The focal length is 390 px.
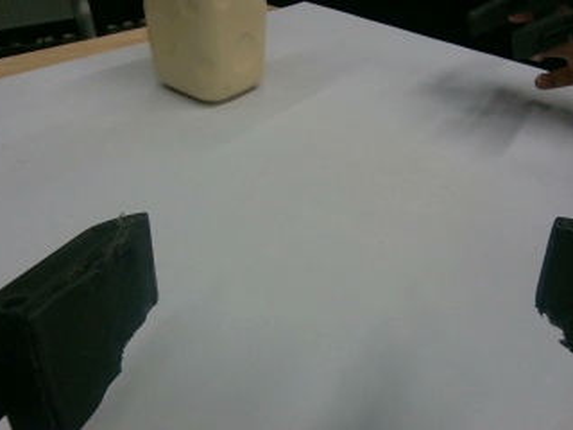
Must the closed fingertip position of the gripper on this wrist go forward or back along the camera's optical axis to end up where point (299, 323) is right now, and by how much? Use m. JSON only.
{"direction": "forward", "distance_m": 0.077}

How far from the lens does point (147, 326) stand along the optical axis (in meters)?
0.183

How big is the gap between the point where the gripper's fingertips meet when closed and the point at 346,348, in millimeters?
89

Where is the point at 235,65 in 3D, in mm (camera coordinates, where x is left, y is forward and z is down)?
(44, 339, -129)

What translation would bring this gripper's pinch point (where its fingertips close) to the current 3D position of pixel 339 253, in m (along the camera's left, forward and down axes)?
(-0.015, 0.114, 0.015)

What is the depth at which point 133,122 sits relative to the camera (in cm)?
32.0

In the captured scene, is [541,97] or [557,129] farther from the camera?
[541,97]

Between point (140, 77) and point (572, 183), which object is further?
point (140, 77)

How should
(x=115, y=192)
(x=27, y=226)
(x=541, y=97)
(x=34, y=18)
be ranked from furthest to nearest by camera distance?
(x=34, y=18), (x=541, y=97), (x=115, y=192), (x=27, y=226)

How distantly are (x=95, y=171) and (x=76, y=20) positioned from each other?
177.3 cm

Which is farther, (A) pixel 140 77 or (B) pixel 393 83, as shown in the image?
(B) pixel 393 83

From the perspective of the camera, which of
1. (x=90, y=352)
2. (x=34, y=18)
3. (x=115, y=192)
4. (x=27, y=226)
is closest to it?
(x=90, y=352)

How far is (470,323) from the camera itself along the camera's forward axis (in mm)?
196

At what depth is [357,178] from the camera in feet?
0.935

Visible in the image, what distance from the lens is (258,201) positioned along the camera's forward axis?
0.257 metres

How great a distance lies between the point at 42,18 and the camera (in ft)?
5.226

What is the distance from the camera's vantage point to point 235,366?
17.1 centimetres

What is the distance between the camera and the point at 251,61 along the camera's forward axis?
0.355 m

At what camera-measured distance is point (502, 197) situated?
279 millimetres

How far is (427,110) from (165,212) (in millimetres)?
275

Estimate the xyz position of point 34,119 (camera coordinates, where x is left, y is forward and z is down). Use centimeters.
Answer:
(19.5, 31.3, -7.5)

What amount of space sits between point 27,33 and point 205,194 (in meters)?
1.849

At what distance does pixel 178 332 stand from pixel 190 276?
3.3cm

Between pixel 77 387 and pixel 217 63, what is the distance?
0.301m

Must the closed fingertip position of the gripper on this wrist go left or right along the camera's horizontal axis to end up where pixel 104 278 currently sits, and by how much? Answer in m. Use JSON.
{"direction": "left", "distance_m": 0.049}

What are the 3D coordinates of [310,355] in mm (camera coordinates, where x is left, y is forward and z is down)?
(-11, 178, 65)

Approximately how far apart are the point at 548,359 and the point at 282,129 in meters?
0.244
